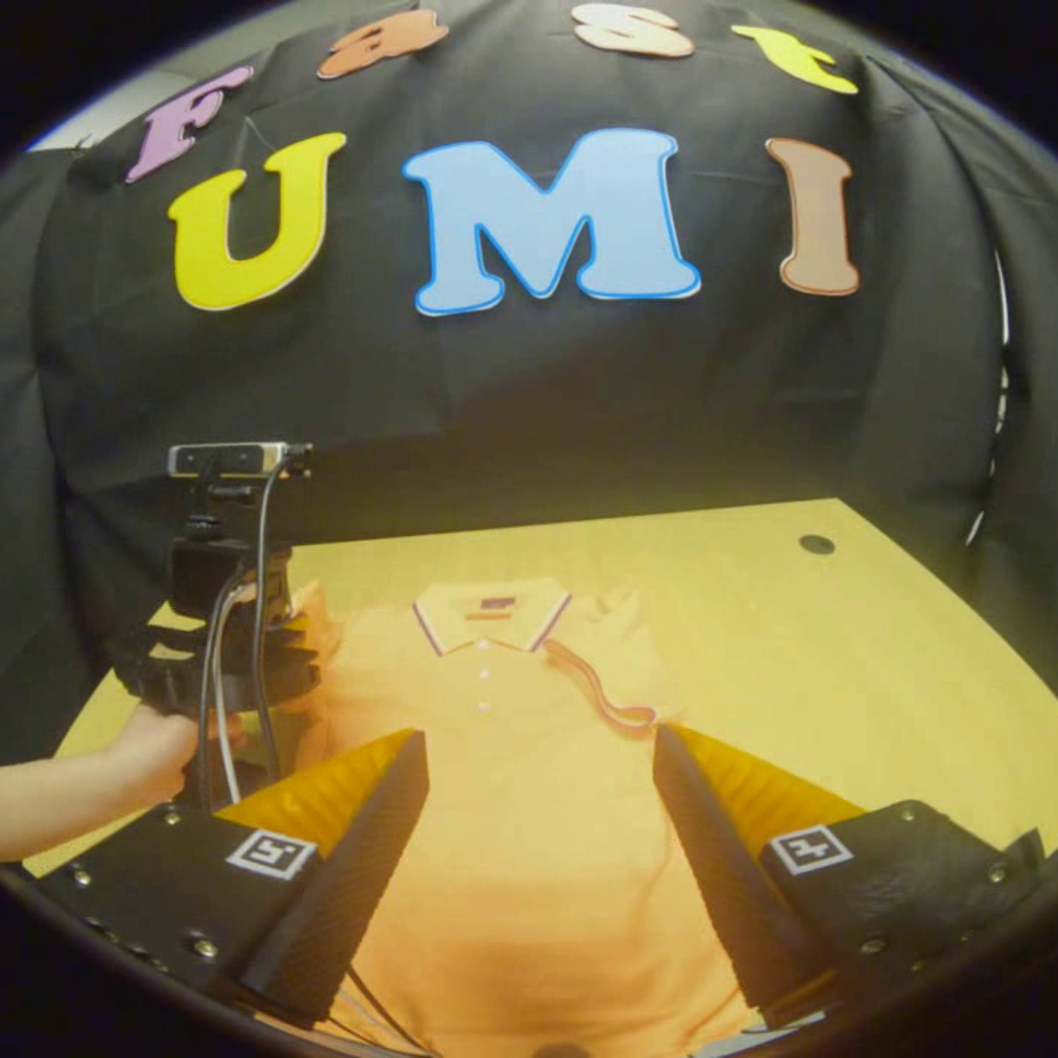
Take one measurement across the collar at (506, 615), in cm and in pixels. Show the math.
Physical span ≈ 15.3 cm
Endpoints: (420, 622), (562, 612)
Apparent span = √((562 − 420)² + (622 − 612)²) = 142 px
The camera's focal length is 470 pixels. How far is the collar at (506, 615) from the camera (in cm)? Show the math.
Depth = focal length × physical span / apparent span = 470 × 15.3 / 142 = 50.6 cm
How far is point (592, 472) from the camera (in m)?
0.641
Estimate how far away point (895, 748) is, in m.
0.284
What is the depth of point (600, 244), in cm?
45.3
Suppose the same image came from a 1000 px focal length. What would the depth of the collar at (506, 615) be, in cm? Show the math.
Depth = focal length × physical span / apparent span = 1000 × 15.3 / 142 = 107.7 cm
